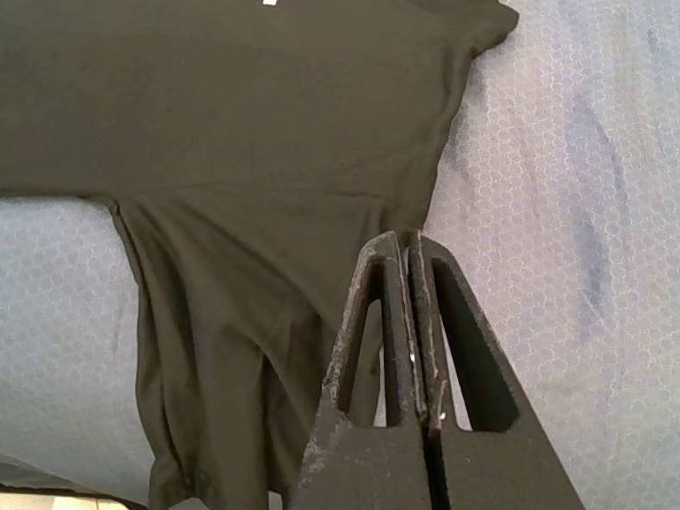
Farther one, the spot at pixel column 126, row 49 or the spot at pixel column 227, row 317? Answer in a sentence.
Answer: The spot at pixel column 126, row 49 is the farther one.
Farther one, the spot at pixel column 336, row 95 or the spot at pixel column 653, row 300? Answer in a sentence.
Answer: The spot at pixel column 336, row 95 is the farther one.
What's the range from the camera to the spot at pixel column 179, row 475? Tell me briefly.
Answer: Maybe 11.0 inches.
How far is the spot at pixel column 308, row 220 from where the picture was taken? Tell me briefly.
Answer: Estimated at 11.7 inches.
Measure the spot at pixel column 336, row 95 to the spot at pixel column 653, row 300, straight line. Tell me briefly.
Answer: About 8.1 inches, straight-line.
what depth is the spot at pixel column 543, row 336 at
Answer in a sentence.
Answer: It's 10.8 inches away.
